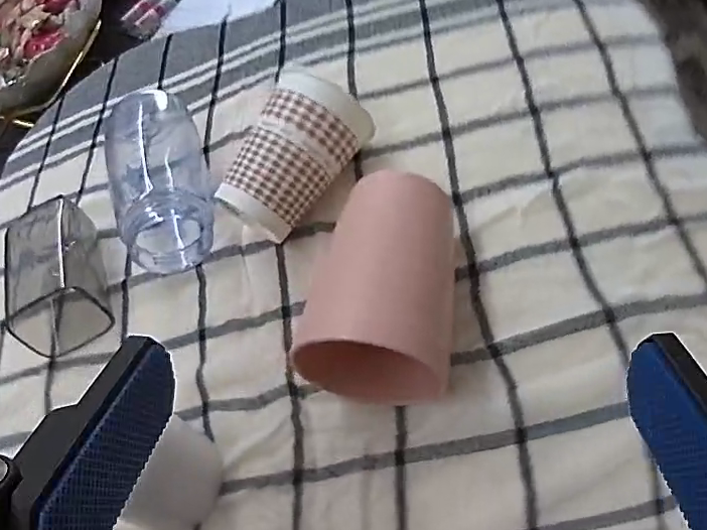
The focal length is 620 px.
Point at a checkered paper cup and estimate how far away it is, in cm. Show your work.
Pixel: (309, 128)
Edges: (249, 224), (338, 87)
Apparent size = sqrt((338 - 249)**2 + (224 - 87)**2) = 163 px
True size ~ 9.7 cm
Depth = focal length * true size / apparent size = 620 * 9.7 / 163 = 36.9 cm
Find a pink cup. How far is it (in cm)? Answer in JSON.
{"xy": [377, 323], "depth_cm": 26.0}
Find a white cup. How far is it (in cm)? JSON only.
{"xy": [175, 492], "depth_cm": 26.7}
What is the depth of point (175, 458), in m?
0.273
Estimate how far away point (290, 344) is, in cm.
34.1
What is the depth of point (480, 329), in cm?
31.9
